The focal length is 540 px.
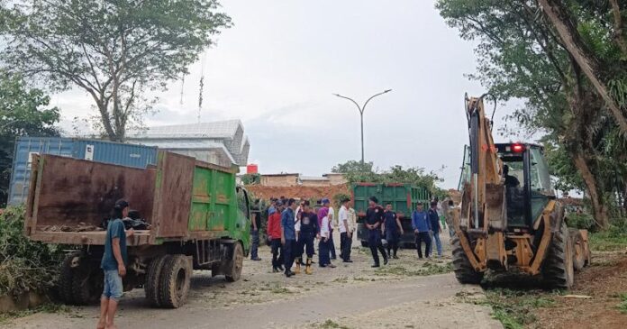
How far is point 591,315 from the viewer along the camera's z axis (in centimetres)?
683

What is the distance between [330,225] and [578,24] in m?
7.79

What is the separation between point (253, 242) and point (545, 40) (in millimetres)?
13269

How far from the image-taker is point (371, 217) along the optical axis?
13.2m

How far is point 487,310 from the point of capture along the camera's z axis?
23.9 ft

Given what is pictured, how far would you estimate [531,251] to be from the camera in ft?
28.8

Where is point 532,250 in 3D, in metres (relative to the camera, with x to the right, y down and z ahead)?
(3.58, 1.40, 8.81)

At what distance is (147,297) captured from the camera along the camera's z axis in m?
7.93

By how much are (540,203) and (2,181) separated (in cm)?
2253

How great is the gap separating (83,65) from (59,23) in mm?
2209

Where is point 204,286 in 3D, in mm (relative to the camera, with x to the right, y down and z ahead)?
(-2112, 2366, 10508)

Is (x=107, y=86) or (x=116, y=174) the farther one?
(x=107, y=86)

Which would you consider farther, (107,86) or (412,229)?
(107,86)

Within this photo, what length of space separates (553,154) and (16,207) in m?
26.0

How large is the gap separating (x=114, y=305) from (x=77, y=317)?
1360mm

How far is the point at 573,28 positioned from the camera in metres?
11.5

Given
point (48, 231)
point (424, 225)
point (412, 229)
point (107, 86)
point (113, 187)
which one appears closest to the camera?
point (48, 231)

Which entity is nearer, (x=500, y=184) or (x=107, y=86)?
(x=500, y=184)

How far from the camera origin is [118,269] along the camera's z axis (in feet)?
20.9

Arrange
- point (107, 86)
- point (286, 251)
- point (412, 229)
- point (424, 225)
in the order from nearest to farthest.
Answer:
point (286, 251), point (424, 225), point (412, 229), point (107, 86)

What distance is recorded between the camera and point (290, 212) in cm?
1201

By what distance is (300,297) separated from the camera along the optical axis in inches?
358

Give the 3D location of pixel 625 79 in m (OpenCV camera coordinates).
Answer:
(6.70, -1.82, 11.59)
